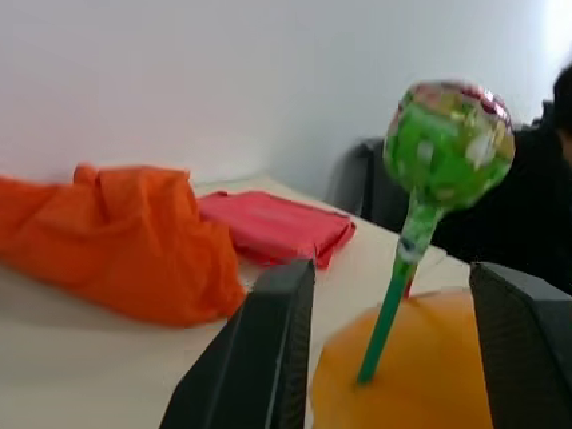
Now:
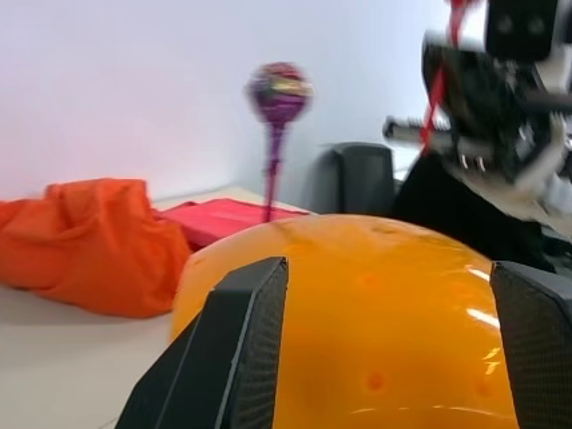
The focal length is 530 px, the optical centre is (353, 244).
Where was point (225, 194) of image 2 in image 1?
[258, 186]
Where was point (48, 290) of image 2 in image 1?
[79, 289]
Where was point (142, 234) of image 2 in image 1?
[187, 236]
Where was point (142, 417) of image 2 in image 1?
on the gripper
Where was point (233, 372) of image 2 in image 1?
on the gripper
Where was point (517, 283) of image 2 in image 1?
on the gripper
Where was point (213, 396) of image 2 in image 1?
on the gripper
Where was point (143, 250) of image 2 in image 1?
[187, 254]
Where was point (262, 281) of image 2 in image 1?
on the gripper
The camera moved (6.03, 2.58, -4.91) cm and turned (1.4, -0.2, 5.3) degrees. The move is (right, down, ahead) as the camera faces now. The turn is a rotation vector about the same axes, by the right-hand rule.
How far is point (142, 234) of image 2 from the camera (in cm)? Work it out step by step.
Same point in image 1: (187, 236)
Lens distortion: small
Without the rotation = (187, 236) rotated by (-1.4, 0.2, -5.3) degrees = (190, 264)
Disparity in x = 190 − 142 = 48 px
Pixels from centre = 190 − 353 = -163 px
Depth = (focal length × move right − pixels from centre × move ahead) / disparity = (530 × 6.03 − (-163) × (-4.91)) / 48 = (3195.9 − 800.33) / 48 = 2395.57 / 48 = 49.9 cm
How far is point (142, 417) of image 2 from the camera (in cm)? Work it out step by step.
Same point in image 1: it moves with the camera, so can't triangulate
Depth by eye ≈ 6.2 cm
